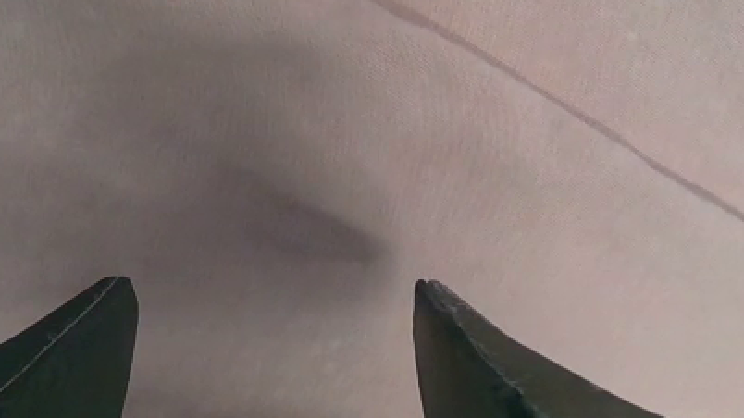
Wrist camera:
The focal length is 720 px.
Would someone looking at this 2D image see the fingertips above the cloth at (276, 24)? No
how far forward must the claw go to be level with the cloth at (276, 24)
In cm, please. 4.4 cm
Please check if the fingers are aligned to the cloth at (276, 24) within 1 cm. No
